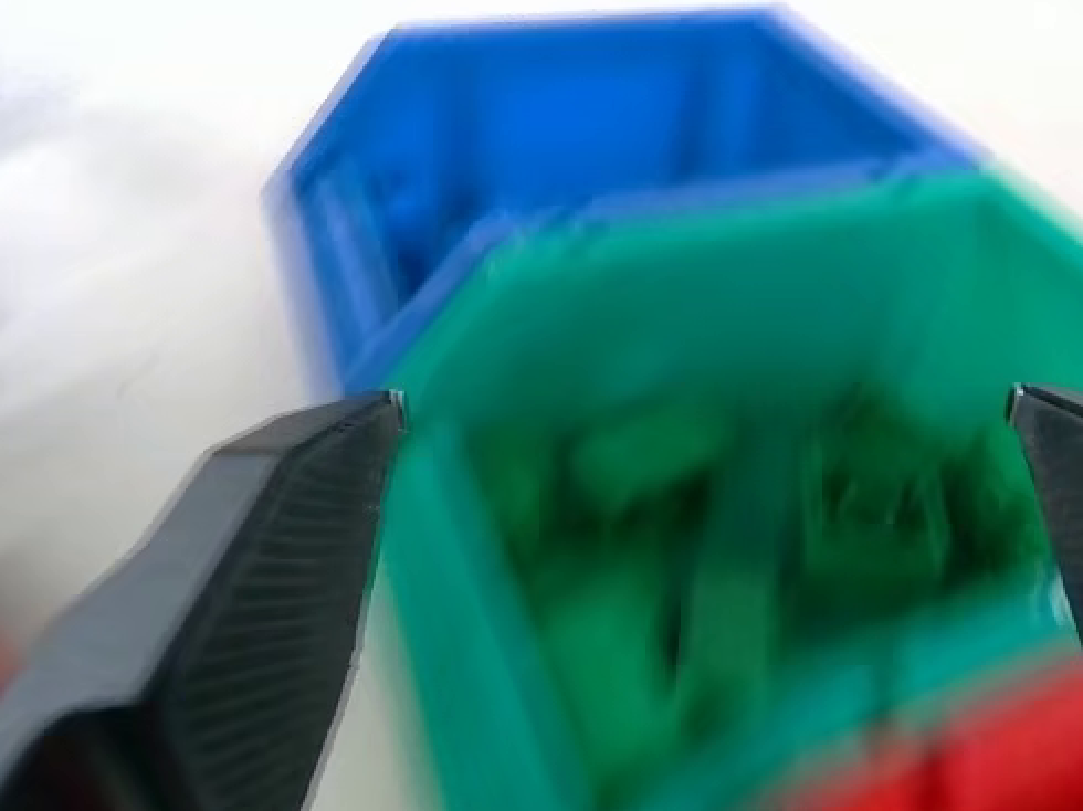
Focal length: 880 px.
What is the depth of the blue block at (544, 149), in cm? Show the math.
True size ≈ 17.7 cm
Opposite edges: (295, 240), (825, 48)
Size in pixels = √((825 - 295)² + (240 - 48)²) = 564 px
Distance from the camera = focal length · true size / size in pixels = 880 · 17.7 / 564 = 27.6 cm
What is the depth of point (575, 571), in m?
0.182
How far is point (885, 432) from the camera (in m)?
0.233
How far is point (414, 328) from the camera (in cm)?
18.6
